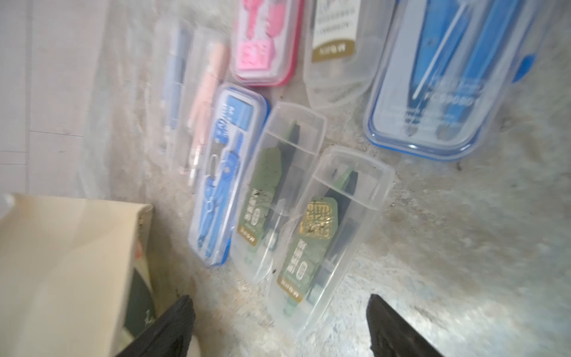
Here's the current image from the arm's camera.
Let me know how far beyond the surface at column 295, row 11 the surface at column 221, row 62 sits along the viewing direction. (in m) Answer in a sentence.
Answer: Behind the surface at column 295, row 11, at a greater camera distance, sits the surface at column 221, row 62, by 0.053 m.
I want the one farther from the camera, the surface at column 144, row 325 or the surface at column 422, row 68. Answer in a sentence.
Answer: Comparing the surface at column 422, row 68 and the surface at column 144, row 325, the more distant object is the surface at column 144, row 325.
What is the distance between the camera and the surface at column 437, row 331? (in m) Answer in a sentence.
Answer: Seen from the camera, the surface at column 437, row 331 lies at a depth of 0.112 m.
From where this photo was taken, how far away is the surface at column 482, row 325? (in m) Answer in a sentence.
Answer: The range from the camera to the surface at column 482, row 325 is 0.101 m.
Looking at this photo, what's the depth of the surface at column 416, row 211? (in m) Answer in a sentence.
Answer: From the lens, the surface at column 416, row 211 is about 0.112 m away.
